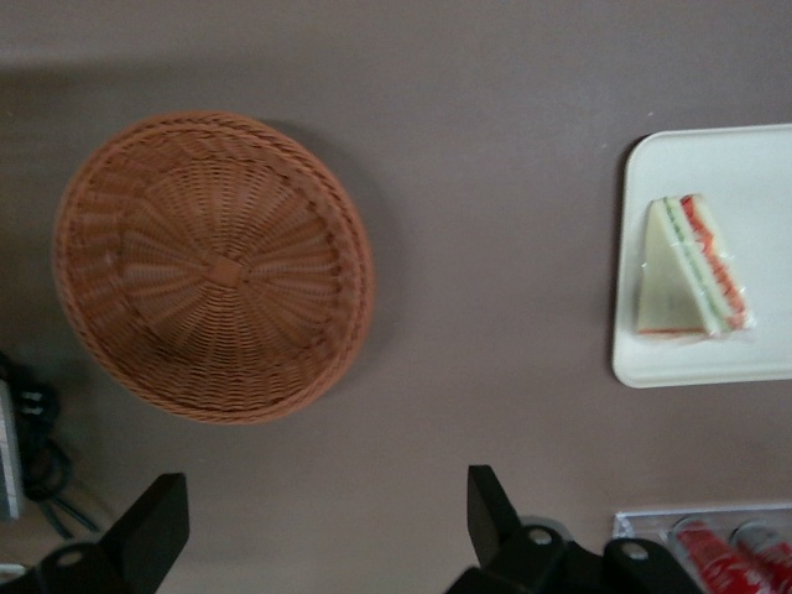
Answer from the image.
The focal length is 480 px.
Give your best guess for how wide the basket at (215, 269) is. 29.0 centimetres
